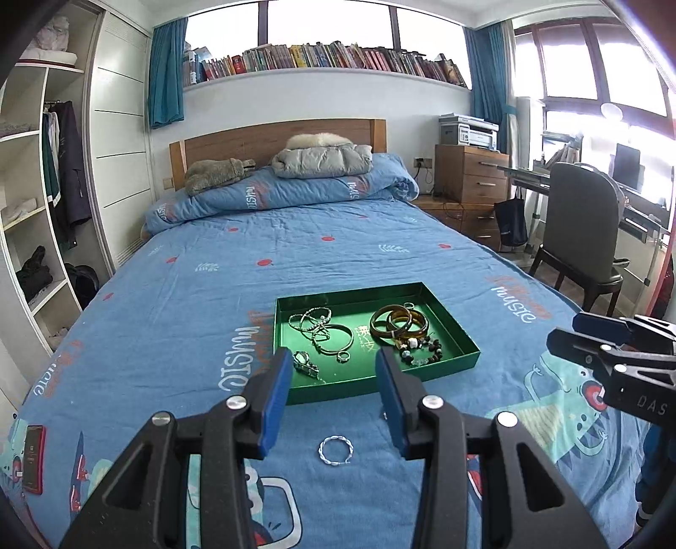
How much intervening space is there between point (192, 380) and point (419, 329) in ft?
1.248

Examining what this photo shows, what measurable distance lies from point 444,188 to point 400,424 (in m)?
2.082

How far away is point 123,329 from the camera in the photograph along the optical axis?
0.452 metres

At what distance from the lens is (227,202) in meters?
1.227

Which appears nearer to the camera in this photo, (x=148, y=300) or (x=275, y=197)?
(x=148, y=300)

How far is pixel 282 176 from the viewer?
1271 millimetres

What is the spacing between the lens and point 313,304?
0.498 meters

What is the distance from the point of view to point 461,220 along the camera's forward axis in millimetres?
1677

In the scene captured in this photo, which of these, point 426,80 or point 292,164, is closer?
point 292,164

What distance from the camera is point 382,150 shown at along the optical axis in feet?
5.513

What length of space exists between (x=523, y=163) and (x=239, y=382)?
94.33 inches

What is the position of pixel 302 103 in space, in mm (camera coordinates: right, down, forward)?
(-223, -1268, 1484)

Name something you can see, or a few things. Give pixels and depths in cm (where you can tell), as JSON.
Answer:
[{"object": "red phone", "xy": [32, 457]}, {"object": "green tray", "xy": [447, 320], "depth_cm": 42.4}, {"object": "beaded bracelet", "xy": [418, 348]}, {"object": "folded quilt", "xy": [295, 190], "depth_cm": 127.8}, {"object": "chair", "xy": [587, 236]}, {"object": "blue bedspread", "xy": [422, 253], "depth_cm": 74.7}]

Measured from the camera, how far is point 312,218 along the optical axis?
1095 millimetres

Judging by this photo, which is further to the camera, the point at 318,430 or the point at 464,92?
the point at 464,92

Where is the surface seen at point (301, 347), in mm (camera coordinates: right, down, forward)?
(-54, 102, 410)

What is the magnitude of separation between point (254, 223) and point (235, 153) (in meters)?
0.835

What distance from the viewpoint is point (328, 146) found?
1336 millimetres
